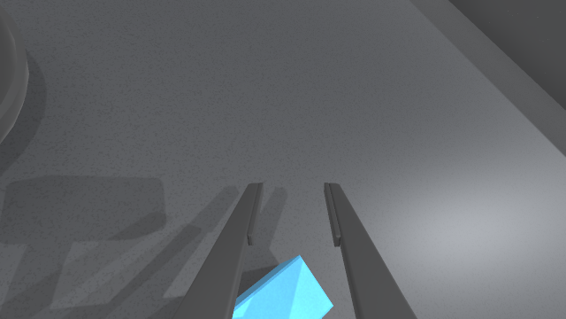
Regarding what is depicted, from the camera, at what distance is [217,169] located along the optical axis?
15.6 centimetres

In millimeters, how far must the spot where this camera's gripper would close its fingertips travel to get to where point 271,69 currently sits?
128

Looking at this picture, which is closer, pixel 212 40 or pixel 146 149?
pixel 146 149

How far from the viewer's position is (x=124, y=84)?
16.3 centimetres

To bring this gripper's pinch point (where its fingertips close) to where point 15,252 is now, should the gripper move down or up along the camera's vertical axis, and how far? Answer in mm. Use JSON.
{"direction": "down", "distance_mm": 26}

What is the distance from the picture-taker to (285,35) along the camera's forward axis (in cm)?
24.6

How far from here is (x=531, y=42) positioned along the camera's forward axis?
0.398 meters

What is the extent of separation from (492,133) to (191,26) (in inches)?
12.95

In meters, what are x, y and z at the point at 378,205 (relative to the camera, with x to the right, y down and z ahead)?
(0.069, 0.033, 0.183)

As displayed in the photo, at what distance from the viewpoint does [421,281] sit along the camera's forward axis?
6.48 inches

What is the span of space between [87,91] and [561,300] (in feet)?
1.203

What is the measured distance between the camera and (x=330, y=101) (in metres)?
0.221

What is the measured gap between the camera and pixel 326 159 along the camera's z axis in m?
0.188

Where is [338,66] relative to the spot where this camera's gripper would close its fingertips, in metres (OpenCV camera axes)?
(0.049, -0.105, 0.125)

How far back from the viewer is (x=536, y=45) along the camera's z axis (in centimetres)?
39.5

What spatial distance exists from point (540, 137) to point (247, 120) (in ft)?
1.231

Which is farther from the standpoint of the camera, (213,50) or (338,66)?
(338,66)

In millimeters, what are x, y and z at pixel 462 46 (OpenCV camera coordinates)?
(267, -168, 380)

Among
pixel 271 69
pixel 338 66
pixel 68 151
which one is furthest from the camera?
pixel 338 66

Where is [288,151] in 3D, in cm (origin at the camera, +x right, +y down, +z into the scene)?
(0.4, -0.5, 18.0)

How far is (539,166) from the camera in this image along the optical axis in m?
0.284

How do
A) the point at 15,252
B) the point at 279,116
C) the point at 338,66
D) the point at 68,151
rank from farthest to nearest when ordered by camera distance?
1. the point at 338,66
2. the point at 279,116
3. the point at 68,151
4. the point at 15,252

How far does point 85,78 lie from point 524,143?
430 millimetres

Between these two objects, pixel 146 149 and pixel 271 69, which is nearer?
pixel 146 149

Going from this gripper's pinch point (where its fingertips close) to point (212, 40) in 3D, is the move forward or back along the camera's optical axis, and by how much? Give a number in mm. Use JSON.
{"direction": "forward", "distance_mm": 84}

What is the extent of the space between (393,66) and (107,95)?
27.3 centimetres

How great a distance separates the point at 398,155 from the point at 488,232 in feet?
0.307
